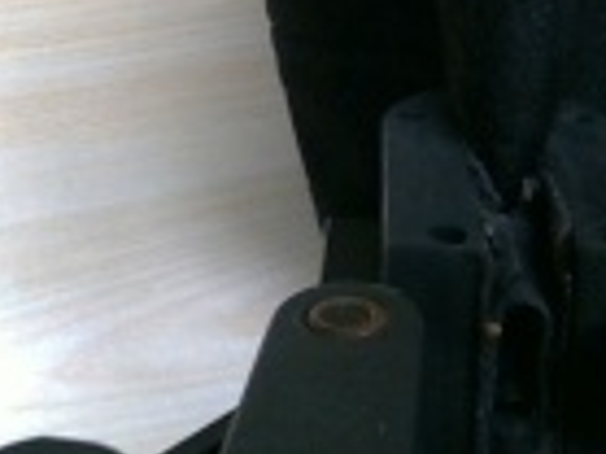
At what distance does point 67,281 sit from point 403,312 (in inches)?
7.09

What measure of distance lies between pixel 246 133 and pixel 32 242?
0.06 meters

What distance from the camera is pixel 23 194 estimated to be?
0.779 feet

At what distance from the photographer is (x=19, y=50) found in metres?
0.23

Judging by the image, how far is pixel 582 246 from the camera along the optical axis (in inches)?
3.13

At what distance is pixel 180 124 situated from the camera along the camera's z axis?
0.24m

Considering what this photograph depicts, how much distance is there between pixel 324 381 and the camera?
68 mm

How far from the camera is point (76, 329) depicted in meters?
0.25

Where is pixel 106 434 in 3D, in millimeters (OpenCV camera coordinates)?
(-48, 51, 252)

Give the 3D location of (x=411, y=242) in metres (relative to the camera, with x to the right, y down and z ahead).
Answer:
(0.010, 0.001, 0.082)

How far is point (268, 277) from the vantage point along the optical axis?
0.831ft

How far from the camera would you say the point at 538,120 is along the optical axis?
4.13 inches

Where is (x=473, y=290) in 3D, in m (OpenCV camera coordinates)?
(0.015, 0.005, 0.083)

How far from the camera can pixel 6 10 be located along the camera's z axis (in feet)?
0.75
